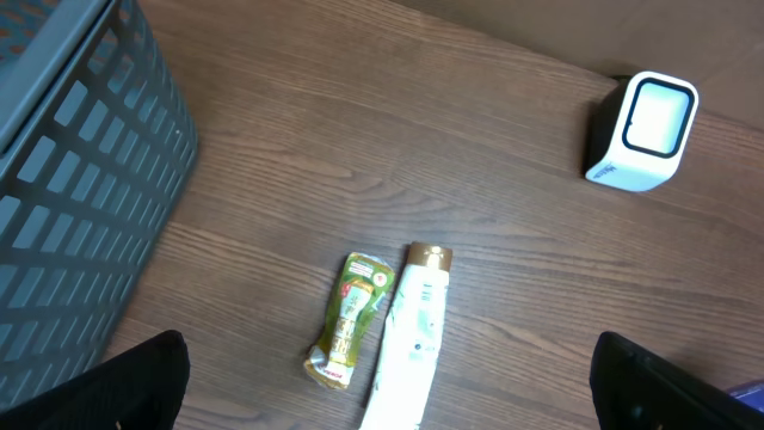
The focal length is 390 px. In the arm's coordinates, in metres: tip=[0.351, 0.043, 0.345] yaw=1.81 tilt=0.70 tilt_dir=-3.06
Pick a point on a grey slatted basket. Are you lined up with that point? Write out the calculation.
Grey slatted basket: at (72, 179)
Spot straight below the gripper: (340, 320)
Gap right in the image ≈ -0.175 m
Gap up in the image ≈ 0.088 m
Image right, in the arm's axes = (cos(yaw), sin(yaw)) = (cos(1.81), sin(1.81)) = (-0.237, 0.972)
Image up, in the arm's axes = (-sin(yaw), cos(yaw)) = (-0.972, -0.237)
Move = gap right × image right + gap up × image up = -0.175 × (-0.237, 0.972) + 0.088 × (-0.972, -0.237) = (-0.044, -0.191) m
Goal = tip + move = (0.351, 0.043) + (-0.044, -0.191) = (0.307, -0.148) m
Distance to move = √((-0.044)² + (-0.191)²) = 0.196 m
Lined up (within 0.02 m)? 0.196 ≥ 0.02, so no
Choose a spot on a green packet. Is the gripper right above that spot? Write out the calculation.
Green packet: at (350, 317)
Spot straight below the gripper: (340, 320)
Gap right in the image ≈ 0.010 m
Gap up in the image ≈ 0.004 m
Image right, in the arm's axes = (cos(yaw), sin(yaw)) = (cos(1.81), sin(1.81)) = (-0.237, 0.972)
Image up, in the arm's axes = (-sin(yaw), cos(yaw)) = (-0.972, -0.237)
Move = gap right × image right + gap up × image up = 0.010 × (-0.237, 0.972) + 0.004 × (-0.972, -0.237) = (-0.006, 0.009) m
Goal = tip + move = (0.351, 0.043) + (-0.006, 0.009) = (0.345, 0.052) m
Distance to move = √((-0.006)² + 0.009²) = 0.011 m
Lined up (within 0.02 m)? 0.011 < 0.02, so yes
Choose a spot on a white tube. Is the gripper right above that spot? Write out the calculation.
White tube: at (407, 346)
Spot straight below the gripper: (340, 320)
Gap right in the image ≈ 0.072 m
Gap up in the image ≈ -0.027 m
Image right, in the arm's axes = (cos(yaw), sin(yaw)) = (cos(1.81), sin(1.81)) = (-0.237, 0.972)
Image up, in the arm's axes = (-sin(yaw), cos(yaw)) = (-0.972, -0.237)
Move = gap right × image right + gap up × image up = 0.072 × (-0.237, 0.972) + (-0.027) × (-0.972, -0.237) = (0.009, 0.076) m
Goal = tip + move = (0.351, 0.043) + (0.009, 0.076) = (0.360, 0.119) m
Distance to move = √(0.009² + 0.076²) = 0.077 m
Lined up (within 0.02 m)? 0.077 ≥ 0.02, so no
